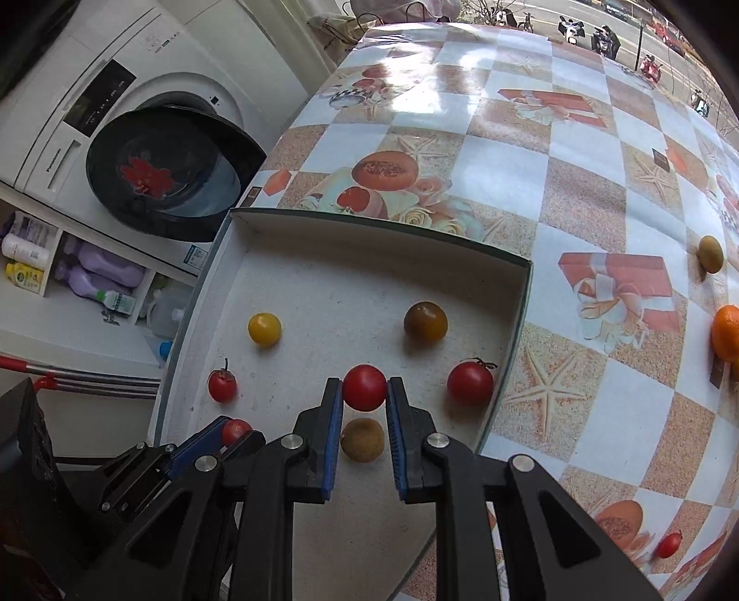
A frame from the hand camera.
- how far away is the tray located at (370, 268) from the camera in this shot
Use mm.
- 175 millimeters.
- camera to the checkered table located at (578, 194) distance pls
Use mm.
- 138 millimeters.
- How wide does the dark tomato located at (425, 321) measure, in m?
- 0.022 meters.
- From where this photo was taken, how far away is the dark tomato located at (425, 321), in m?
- 0.137 meters.
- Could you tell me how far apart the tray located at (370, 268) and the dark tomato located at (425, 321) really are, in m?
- 0.056 meters.
